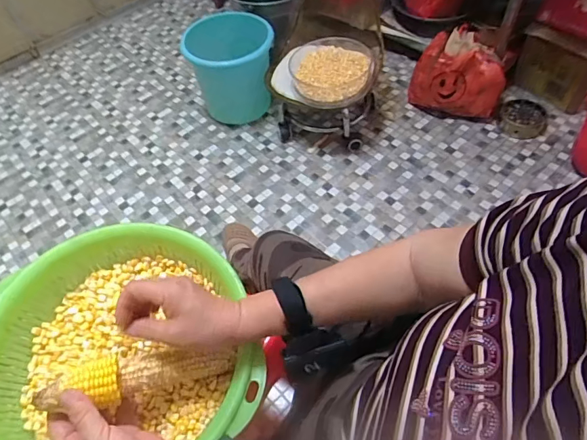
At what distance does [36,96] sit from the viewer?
5.625ft

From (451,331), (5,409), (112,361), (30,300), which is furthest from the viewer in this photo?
(30,300)

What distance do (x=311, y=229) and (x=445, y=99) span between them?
24.77 inches

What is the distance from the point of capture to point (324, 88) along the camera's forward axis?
4.101 ft

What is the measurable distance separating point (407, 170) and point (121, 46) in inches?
54.03

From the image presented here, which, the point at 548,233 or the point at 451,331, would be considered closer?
the point at 548,233

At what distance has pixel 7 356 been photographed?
20.18 inches

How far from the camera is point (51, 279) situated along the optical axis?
54.4 centimetres

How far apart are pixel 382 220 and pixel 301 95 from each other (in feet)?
1.43

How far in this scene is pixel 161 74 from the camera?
1745mm

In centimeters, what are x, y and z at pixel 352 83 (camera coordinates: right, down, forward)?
(17.2, -39.6, 125.2)

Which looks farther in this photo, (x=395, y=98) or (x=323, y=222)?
(x=395, y=98)

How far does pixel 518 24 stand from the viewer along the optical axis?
137.4cm

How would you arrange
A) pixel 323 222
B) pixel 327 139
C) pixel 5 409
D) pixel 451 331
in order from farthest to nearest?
pixel 327 139, pixel 323 222, pixel 5 409, pixel 451 331

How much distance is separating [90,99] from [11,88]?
14.47 inches

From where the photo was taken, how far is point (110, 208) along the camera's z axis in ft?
4.50

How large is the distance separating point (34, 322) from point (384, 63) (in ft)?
4.85

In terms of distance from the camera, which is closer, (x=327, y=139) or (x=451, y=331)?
(x=451, y=331)

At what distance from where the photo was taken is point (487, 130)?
1.40 m

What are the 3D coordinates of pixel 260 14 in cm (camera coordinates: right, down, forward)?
(-11.2, -70.4, 147.6)

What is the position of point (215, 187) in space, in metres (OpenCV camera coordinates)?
(-0.250, -0.104, 1.388)

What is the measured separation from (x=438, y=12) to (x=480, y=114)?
37.8 cm

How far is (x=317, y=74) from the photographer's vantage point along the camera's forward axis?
1.29 metres
